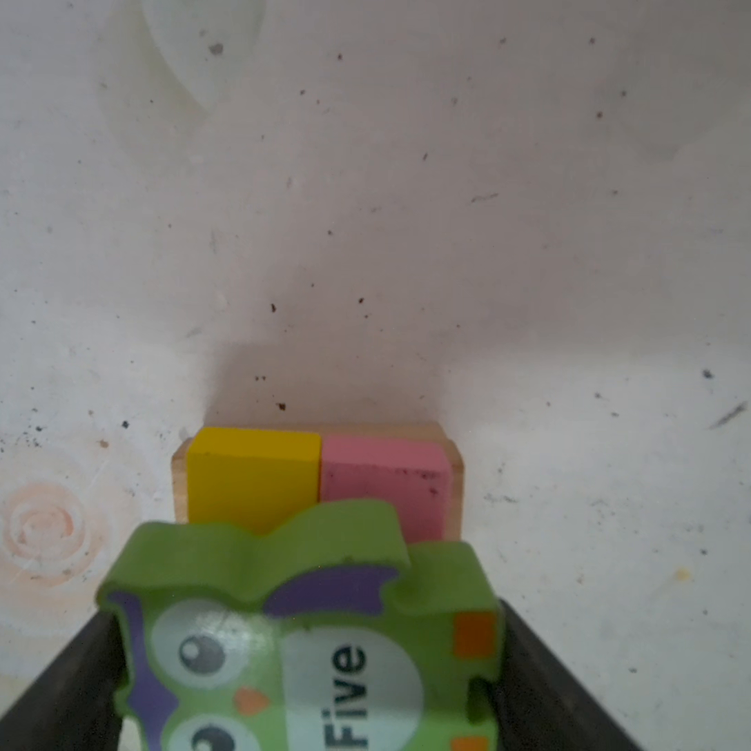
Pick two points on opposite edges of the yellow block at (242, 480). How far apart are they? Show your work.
Actual size ≈ 3.0 cm
Opposite edges: (186, 478), (318, 484)
Apparent size = √((318 - 186)² + (484 - 478)²) = 132 px
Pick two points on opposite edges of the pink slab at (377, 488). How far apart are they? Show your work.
Actual size ≈ 2.8 cm
Opposite edges: (320, 484), (451, 494)
Apparent size = √((451 - 320)² + (494 - 484)²) = 131 px
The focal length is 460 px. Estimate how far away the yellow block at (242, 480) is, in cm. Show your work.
Distance from the camera = focal length · actual size / apparent size = 460 · 3.0 / 132 = 10.5 cm
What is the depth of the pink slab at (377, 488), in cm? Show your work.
Distance from the camera = focal length · actual size / apparent size = 460 · 2.8 / 131 = 9.8 cm
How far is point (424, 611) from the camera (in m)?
0.079
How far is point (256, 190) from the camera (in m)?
0.132
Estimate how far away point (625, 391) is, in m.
0.137
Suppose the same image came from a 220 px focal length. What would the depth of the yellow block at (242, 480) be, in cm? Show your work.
Distance from the camera = focal length · actual size / apparent size = 220 · 3.0 / 132 = 5.0 cm
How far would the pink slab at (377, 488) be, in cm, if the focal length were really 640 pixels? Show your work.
Distance from the camera = focal length · actual size / apparent size = 640 · 2.8 / 131 = 13.7 cm
